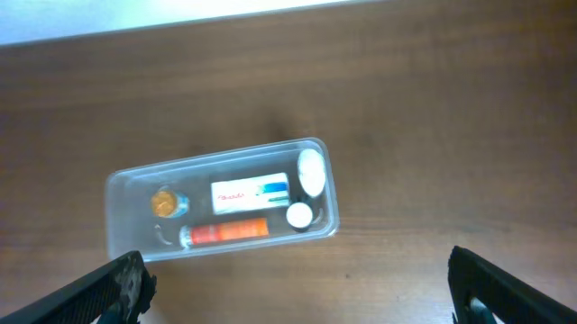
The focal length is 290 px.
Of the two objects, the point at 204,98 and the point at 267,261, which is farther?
the point at 204,98

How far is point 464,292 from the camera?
0.082 m

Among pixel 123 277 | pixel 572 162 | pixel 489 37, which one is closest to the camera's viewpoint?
pixel 123 277

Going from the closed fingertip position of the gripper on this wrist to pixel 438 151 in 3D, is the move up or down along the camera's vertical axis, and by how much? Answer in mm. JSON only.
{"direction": "up", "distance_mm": 50}

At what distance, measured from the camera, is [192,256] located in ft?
1.601

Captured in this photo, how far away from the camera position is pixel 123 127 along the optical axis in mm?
548

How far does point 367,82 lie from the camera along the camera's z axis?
50.3 cm

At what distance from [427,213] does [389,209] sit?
5.7 cm

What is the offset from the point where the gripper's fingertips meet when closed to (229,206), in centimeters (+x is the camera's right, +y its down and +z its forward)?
(-8.9, 3.8, 37.1)

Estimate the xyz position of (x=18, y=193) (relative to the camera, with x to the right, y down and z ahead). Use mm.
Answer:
(-509, 61, 551)

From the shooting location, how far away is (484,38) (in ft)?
1.614

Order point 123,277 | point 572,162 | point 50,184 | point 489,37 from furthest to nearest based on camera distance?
1. point 50,184
2. point 489,37
3. point 572,162
4. point 123,277

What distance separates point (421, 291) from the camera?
434mm

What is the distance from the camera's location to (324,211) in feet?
1.538

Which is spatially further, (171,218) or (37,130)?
(37,130)

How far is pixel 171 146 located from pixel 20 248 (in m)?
0.335

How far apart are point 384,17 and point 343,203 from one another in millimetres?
341

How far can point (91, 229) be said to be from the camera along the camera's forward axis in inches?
20.42

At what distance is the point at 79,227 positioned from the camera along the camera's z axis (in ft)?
1.712

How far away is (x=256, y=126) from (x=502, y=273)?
0.463 meters

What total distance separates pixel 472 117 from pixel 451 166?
0.296 ft

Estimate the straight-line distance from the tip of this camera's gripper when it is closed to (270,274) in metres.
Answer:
0.400

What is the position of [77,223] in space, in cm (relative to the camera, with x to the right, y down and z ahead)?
(-37.8, 11.4, 52.4)

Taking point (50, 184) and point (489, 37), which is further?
point (50, 184)

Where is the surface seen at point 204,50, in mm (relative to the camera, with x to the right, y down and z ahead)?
(-156, -210, 555)

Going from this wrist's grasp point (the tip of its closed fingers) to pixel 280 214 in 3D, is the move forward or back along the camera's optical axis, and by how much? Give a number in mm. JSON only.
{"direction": "forward", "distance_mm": 385}

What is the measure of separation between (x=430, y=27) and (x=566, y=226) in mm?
375
